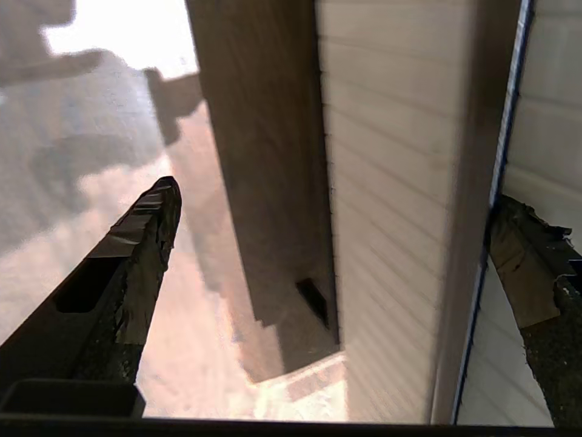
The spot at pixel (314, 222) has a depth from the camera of 43.9 centimeters.
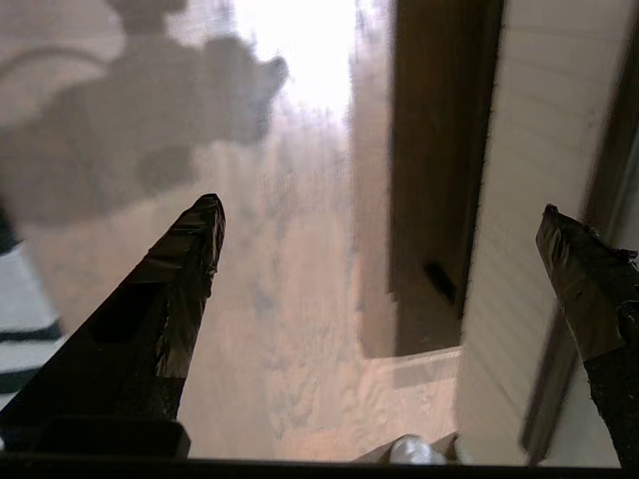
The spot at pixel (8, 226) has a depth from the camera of 43.7 centimeters.
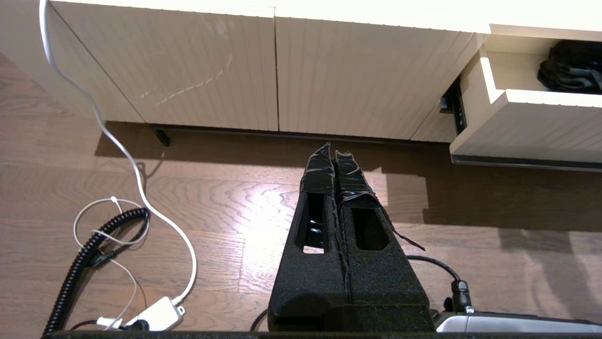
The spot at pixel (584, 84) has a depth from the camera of 52.9 centimeters.
